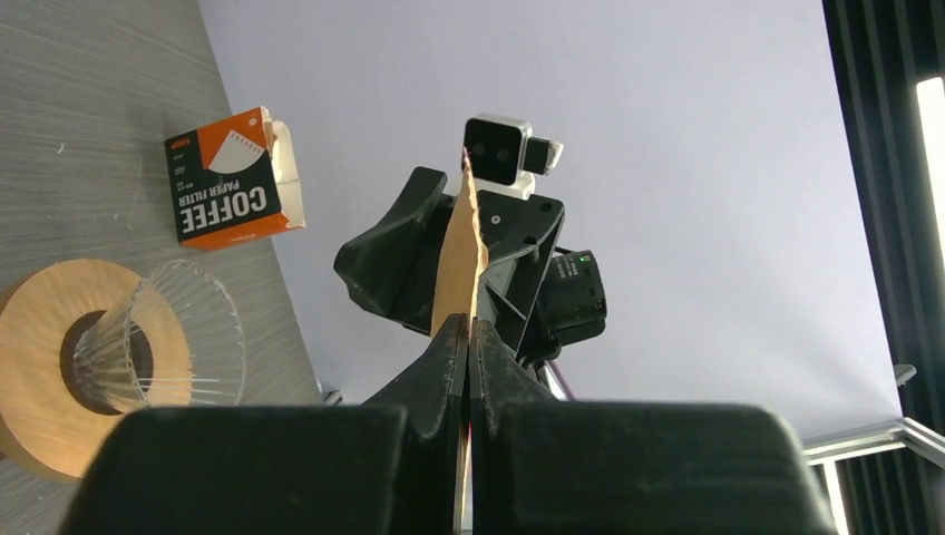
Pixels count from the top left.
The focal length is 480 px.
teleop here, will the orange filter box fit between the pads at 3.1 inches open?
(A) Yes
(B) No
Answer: (B) No
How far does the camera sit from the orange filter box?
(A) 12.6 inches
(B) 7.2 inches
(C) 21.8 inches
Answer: (C) 21.8 inches
